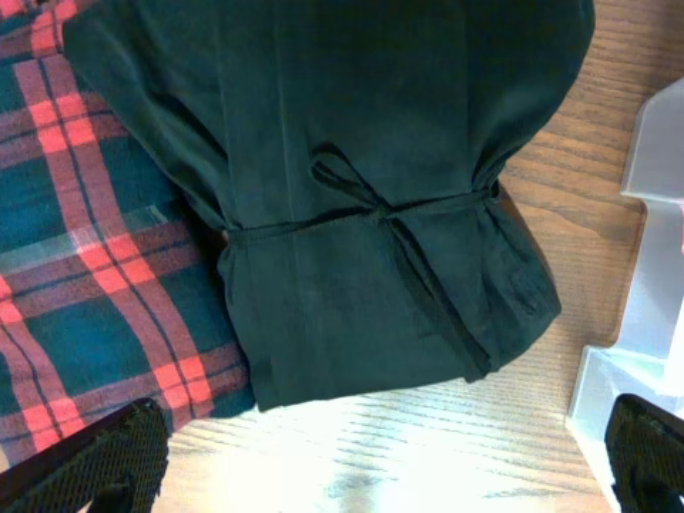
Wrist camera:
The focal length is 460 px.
Operator: How should I move — left/right, up/down — so the gripper aims at the dark garment near [334, 114]? Round it. Answer in a sentence.
Robot: Correction is 2 centimeters to the left and 3 centimeters up.
Operator: whats the distance gripper tips -> the red-and-teal plaid shirt near [57, 228]
Round it. Tell me briefly.
Robot: 24 centimeters, roughly.
Operator: In the approach direction, what's the distance between the fingertips and the dark garment near [334, 114]? Round it. Tell me briefly.
Robot: 18 centimeters in the pointing direction.
